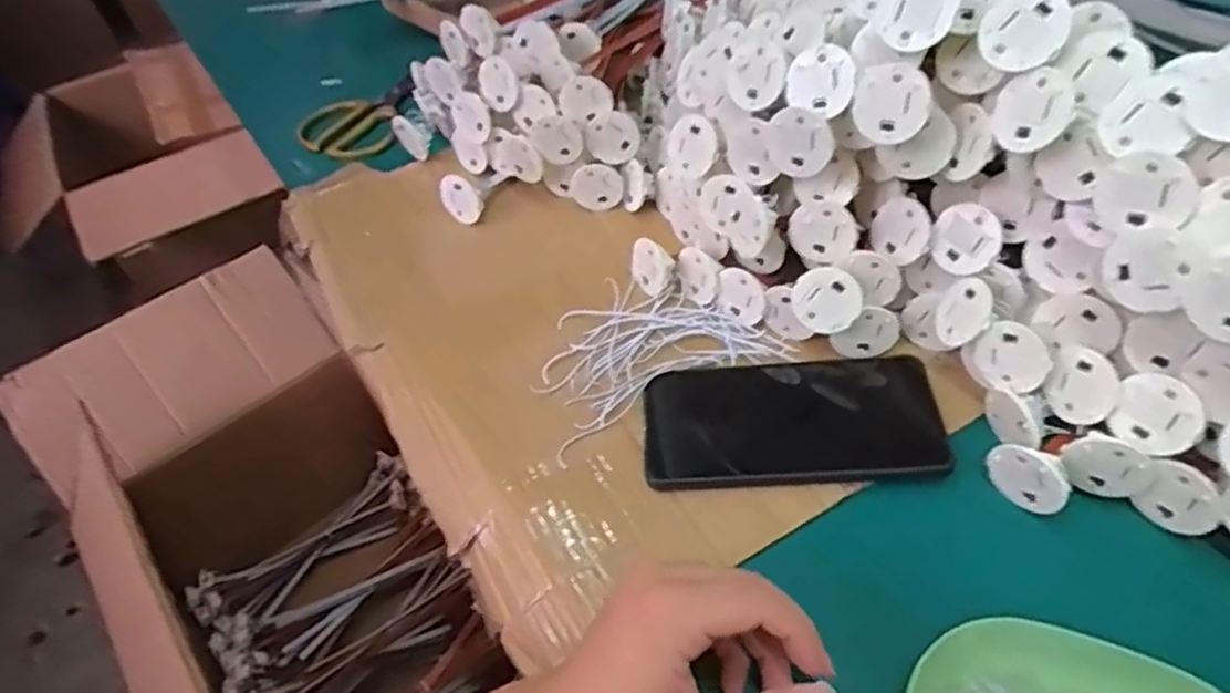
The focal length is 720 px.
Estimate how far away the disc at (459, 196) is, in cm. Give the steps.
Opposite edges: (461, 175), (461, 223)
Real size ≈ 3.7 cm
Size in the image = 223 - 175 = 48 px
Distance = focal length · real size / size in the image = 720 · 3.7 / 48 = 55.5 cm
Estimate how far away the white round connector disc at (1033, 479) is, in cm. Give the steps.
Opposite edges: (989, 479), (1068, 479)
Real size ≈ 4.0 cm
Size in the image = 1068 - 989 = 79 px
Distance = focal length · real size / size in the image = 720 · 4.0 / 79 = 36.5 cm
